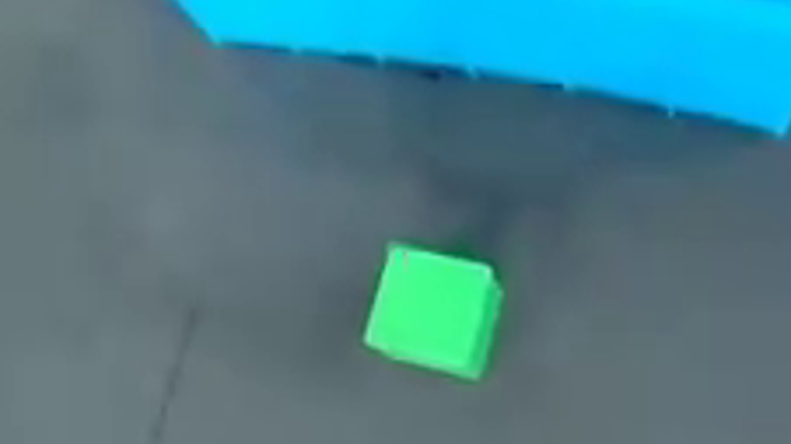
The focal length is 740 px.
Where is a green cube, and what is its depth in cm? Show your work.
Location: (432, 316)
Edge pixels: (375, 294), (496, 327)
Span in pixels = √((496 − 375)² + (327 − 294)²) = 125 px
True span ≈ 3.5 cm
Depth = focal length × true span ÷ span in pixels = 740 × 3.5 ÷ 125 = 20.7 cm
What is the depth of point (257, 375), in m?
0.238
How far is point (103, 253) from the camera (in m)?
0.258
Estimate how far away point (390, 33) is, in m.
0.233
